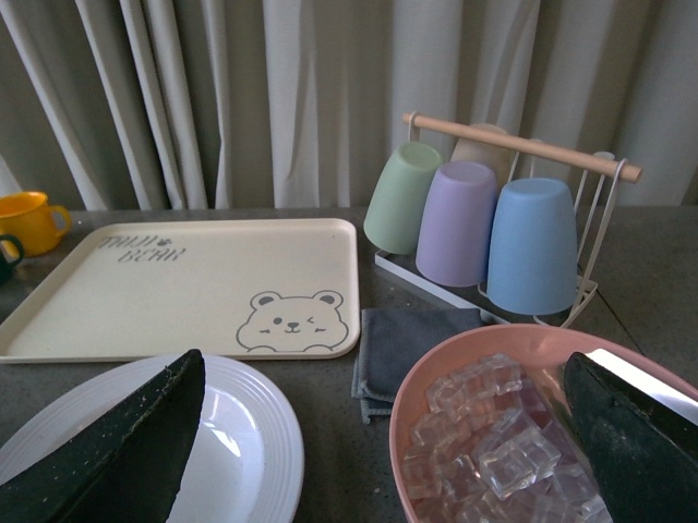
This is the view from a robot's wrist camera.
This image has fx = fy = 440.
Point the gripper at the plate near (243, 474): going by the camera picture, up or down? Tell me briefly.
Down, as the camera sees it.
Must the jaws be moved left so they line up with the plate near (243, 474)?
yes
how much further forward from the fingertips to the cup rack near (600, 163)
(in mm) Roughly is fine. Tell me briefly.
The cup rack: 289 mm.
The gripper needs to line up with the cup rack; what side-to-side move does that take? (in mm) Roughly is fine. Tell me briefly.
Roughly 206 mm right for the cup rack.
